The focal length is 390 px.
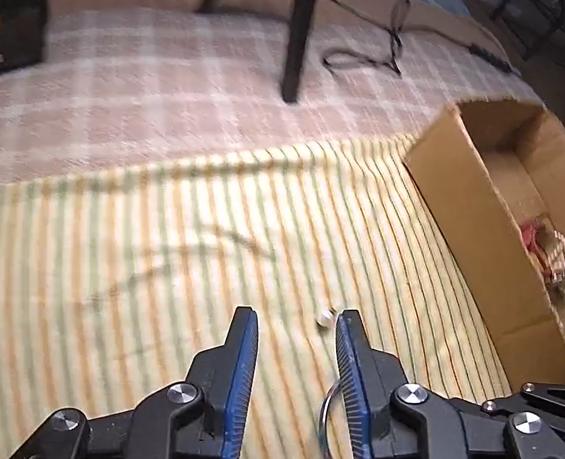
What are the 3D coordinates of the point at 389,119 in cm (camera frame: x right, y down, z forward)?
(8.8, -9.1, 30.2)

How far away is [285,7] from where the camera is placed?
1.119 ft

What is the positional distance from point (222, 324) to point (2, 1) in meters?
0.246

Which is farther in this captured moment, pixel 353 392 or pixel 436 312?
pixel 436 312

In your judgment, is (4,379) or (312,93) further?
(312,93)

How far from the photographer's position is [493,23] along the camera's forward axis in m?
1.519

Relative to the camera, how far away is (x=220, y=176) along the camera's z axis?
22.1 centimetres

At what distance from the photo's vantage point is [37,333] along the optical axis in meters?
0.152

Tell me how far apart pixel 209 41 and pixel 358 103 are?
0.432 feet

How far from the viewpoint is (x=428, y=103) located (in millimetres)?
335

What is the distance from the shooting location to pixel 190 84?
25.2 cm

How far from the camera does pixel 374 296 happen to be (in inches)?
8.63

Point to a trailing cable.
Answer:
(394, 39)

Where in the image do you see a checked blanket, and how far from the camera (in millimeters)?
(103, 90), 226 millimeters

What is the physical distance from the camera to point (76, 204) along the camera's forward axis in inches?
7.33

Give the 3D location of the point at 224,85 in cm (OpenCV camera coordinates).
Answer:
(-4.2, -10.3, 26.2)

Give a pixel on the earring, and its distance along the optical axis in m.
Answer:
[325,318], 0.204 m

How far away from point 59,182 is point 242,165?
0.107m

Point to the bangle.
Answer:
[342, 453]

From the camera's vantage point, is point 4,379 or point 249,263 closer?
point 4,379

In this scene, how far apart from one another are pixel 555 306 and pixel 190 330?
28.6 centimetres
